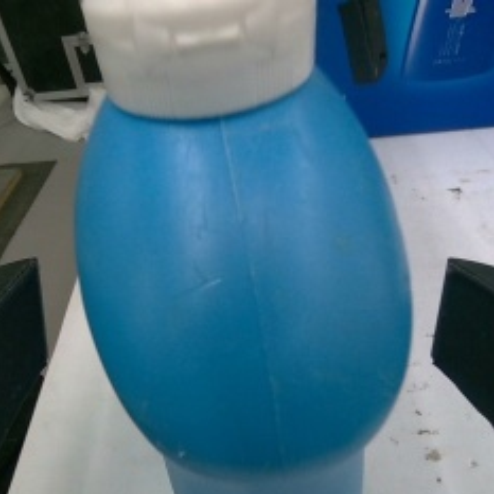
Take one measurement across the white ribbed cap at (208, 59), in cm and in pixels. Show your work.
Real size ≈ 3.0 cm
Edge pixels: (98, 59), (312, 59)
Size in the image = 312 - 98 = 214 px
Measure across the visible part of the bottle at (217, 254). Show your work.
Real size ≈ 4.9 cm
Edge pixels: (77, 254), (403, 254)
Size in the image = 403 - 77 = 326 px
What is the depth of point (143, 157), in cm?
6.4
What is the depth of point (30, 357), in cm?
9.0
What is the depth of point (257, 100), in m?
0.062
